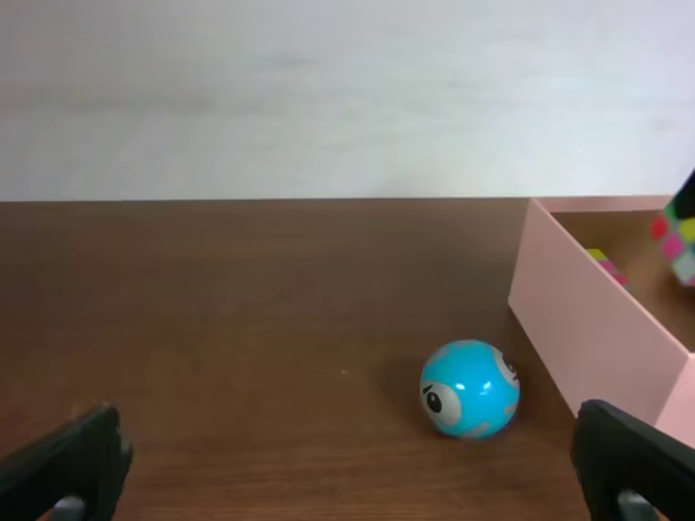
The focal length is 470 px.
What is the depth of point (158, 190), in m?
0.611
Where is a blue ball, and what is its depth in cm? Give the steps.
Location: (471, 385)
Opposite edges: (420, 389), (519, 389)
Size in the image = 519 − 420 = 99 px
Actual size ≈ 5.6 cm
Depth = focal length × actual size / size in the image = 470 × 5.6 / 99 = 26.6 cm
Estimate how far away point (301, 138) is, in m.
0.586
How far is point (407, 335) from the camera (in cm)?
38.1
